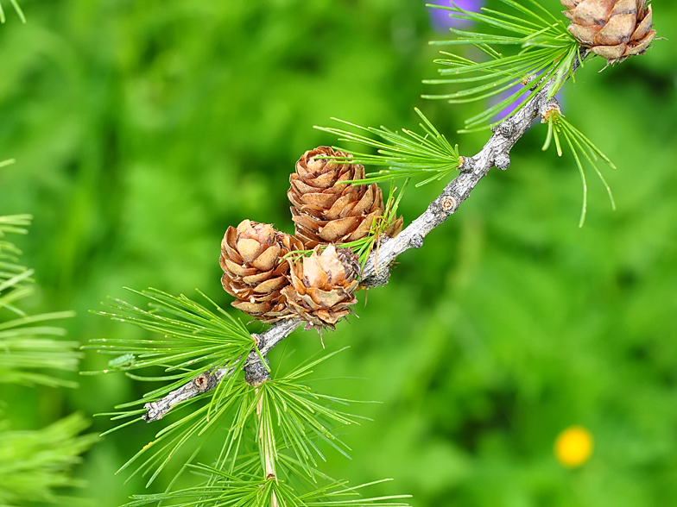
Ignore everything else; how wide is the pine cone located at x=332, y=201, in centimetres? 2.2 cm
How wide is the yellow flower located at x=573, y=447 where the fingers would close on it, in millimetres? 25 mm
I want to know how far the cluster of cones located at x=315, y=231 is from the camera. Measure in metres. 0.226 m
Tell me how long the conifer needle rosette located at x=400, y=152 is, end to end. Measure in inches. 1.3 in
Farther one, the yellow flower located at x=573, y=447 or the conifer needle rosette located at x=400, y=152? The yellow flower
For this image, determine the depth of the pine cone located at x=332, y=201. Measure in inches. 8.8 in
